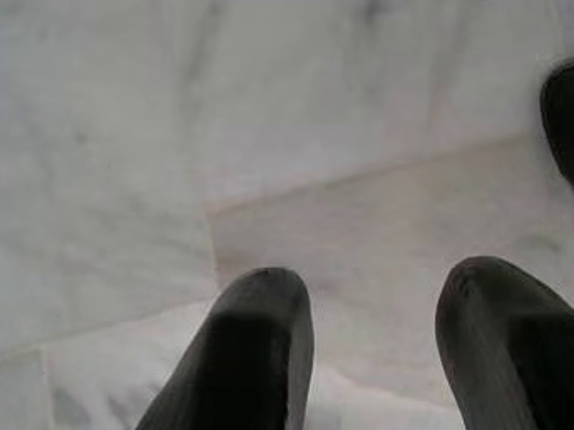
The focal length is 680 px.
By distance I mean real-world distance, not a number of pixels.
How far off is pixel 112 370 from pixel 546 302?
28.69 inches

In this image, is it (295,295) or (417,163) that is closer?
(295,295)

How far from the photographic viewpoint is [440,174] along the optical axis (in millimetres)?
656

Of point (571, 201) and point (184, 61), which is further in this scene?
point (184, 61)

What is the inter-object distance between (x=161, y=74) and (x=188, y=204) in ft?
0.46

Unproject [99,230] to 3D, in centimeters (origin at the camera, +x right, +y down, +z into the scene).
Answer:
(-20.3, 1.7, 75.3)

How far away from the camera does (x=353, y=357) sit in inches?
26.94

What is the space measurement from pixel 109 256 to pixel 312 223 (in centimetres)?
22.9

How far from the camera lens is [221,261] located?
71.6 cm

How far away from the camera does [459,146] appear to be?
65.1 centimetres

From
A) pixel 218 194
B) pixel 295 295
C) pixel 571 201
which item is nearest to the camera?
pixel 295 295

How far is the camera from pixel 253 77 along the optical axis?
698 mm

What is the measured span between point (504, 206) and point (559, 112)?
0.10 m

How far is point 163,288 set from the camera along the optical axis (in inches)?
28.91

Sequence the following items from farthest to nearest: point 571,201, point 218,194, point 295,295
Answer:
1. point 218,194
2. point 571,201
3. point 295,295

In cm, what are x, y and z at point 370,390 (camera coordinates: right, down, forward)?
(8.5, 17.9, 68.1)

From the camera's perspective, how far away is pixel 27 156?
78.5 centimetres

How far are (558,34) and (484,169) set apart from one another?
0.465ft

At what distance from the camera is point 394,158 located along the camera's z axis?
2.188ft

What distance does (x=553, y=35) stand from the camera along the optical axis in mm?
626

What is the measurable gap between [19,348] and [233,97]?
15.01 inches

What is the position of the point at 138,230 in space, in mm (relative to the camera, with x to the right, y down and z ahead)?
(-159, 17, 740)
